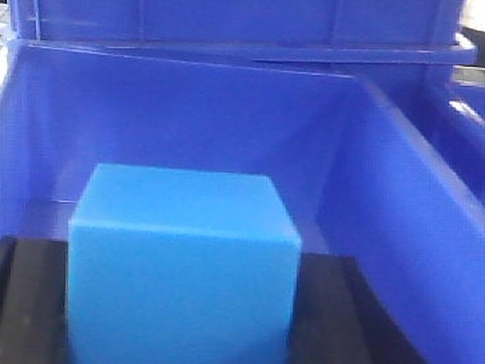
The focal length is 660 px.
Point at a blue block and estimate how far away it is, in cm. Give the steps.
Pixel: (185, 256)
Edge pixels: (68, 291), (290, 310)
Size in the image = √((290 − 68)² + (310 − 291)²) = 223 px
Physical size ≈ 3.4 cm
Depth = focal length × physical size ÷ size in the image = 660 × 3.4 ÷ 223 = 10.1 cm
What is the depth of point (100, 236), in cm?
9.8
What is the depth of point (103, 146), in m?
0.64
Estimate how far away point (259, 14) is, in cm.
62.2
